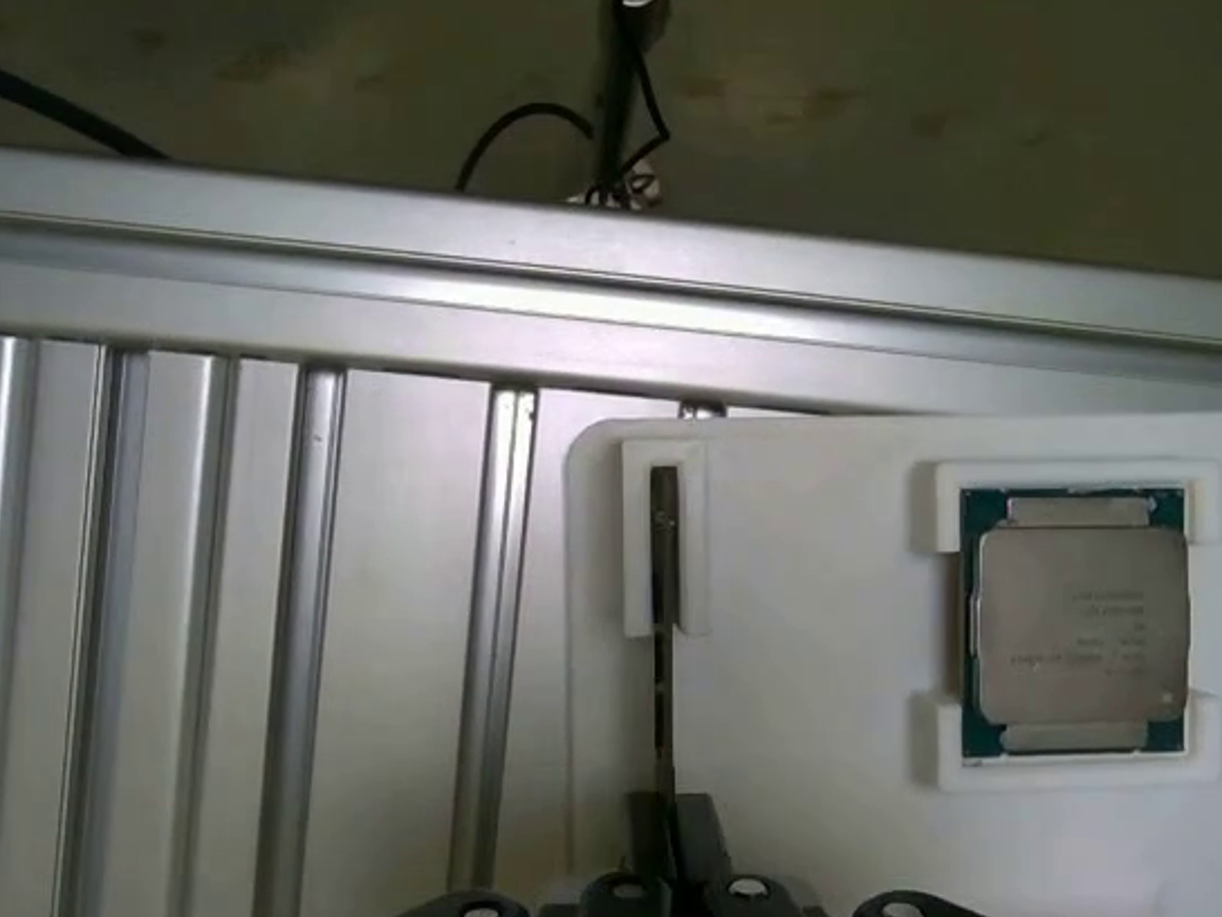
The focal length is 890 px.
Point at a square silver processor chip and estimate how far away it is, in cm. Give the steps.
Pixel: (1081, 608)
Endpoints: (976, 626), (1189, 626)
Apparent span = 1189 - 976 = 213 px
Real span ~ 4.2 cm
Distance from the camera = focal length * real span / apparent span = 890 * 4.2 / 213 = 17.5 cm
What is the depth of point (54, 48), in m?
1.019
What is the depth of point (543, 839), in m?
0.185
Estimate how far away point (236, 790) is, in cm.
18.1
